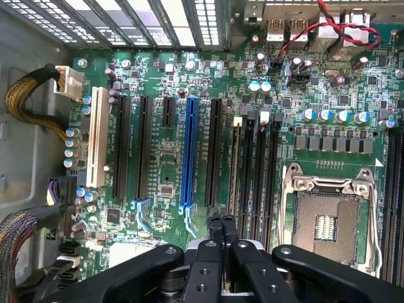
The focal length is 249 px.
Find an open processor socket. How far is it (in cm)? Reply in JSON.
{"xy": [326, 223], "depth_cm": 20.4}
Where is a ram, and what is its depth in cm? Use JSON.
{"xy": [233, 170], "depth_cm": 20.9}
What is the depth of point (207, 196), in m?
0.208
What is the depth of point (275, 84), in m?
0.210
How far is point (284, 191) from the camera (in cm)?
20.6
